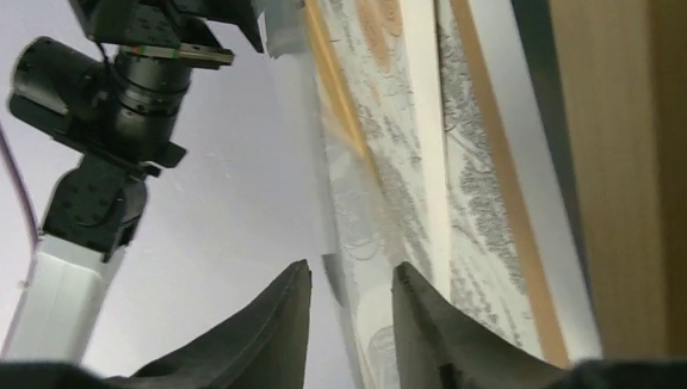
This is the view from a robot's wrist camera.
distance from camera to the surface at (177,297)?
about 71.9 cm
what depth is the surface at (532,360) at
about 7.6 cm
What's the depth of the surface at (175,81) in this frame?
about 39.5 cm
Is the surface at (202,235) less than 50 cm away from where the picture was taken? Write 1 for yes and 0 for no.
0
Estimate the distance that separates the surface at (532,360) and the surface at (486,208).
about 9.8 cm
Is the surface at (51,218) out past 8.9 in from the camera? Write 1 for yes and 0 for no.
1
